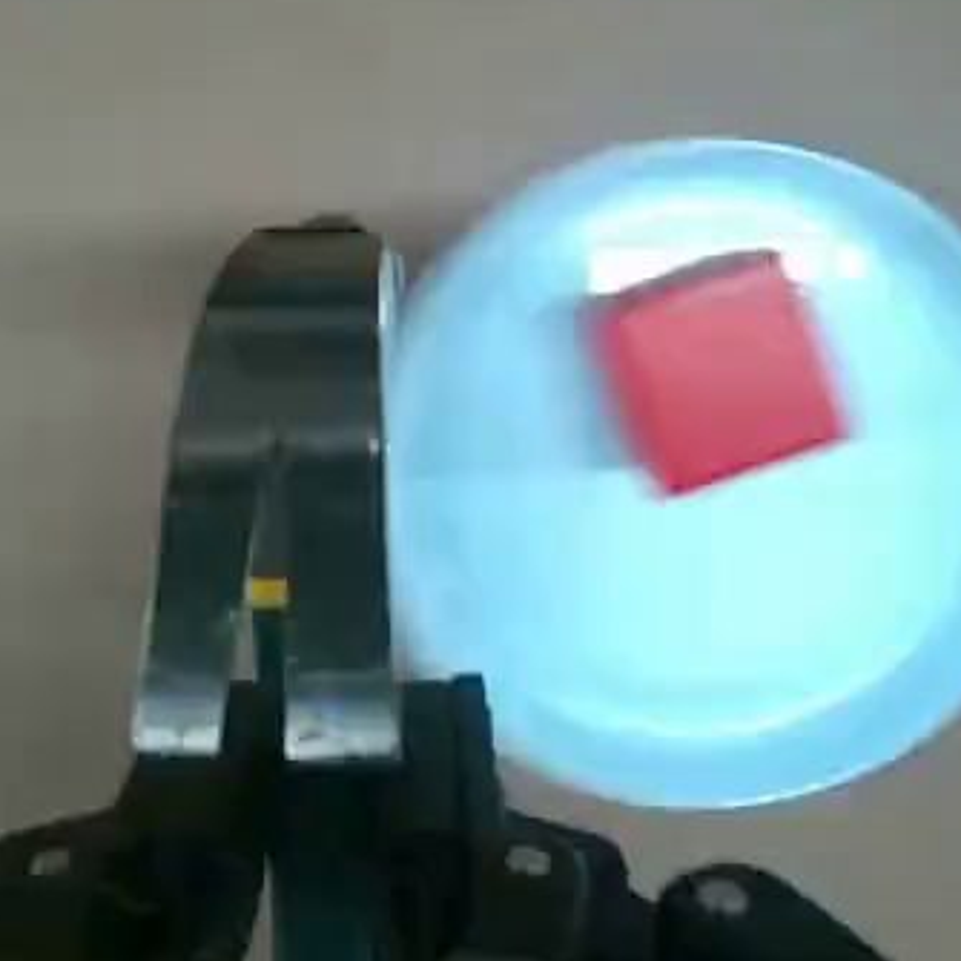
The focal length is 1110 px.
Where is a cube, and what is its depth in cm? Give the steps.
Pixel: (715, 371)
Opposite edges: (609, 406), (818, 336)
Size in pixels = sqrt((818 - 609)^2 + (406 - 336)^2) = 220 px
True size: about 5.3 cm
Distance = focal length * true size / size in pixels = 1110 * 5.3 / 220 = 26.7 cm
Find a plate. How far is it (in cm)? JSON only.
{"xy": [761, 629], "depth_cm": 31.5}
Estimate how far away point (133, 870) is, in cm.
10.6
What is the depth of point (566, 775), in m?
0.314
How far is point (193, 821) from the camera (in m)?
0.108
